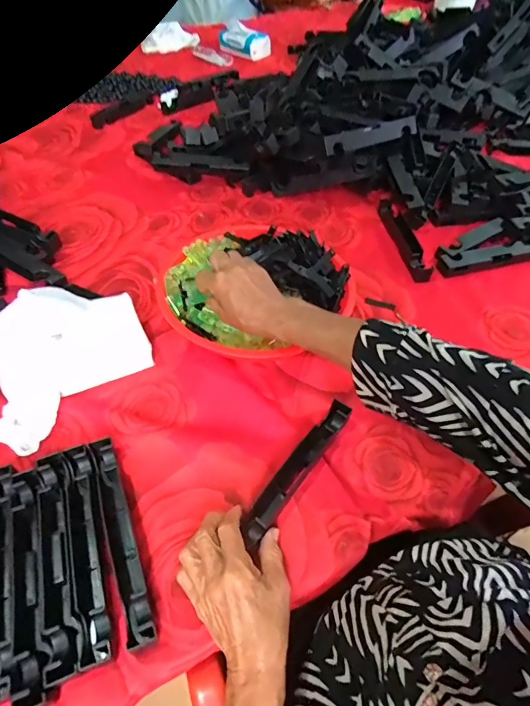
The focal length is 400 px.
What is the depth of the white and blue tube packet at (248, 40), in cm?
132.1
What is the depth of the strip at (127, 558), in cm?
38.2
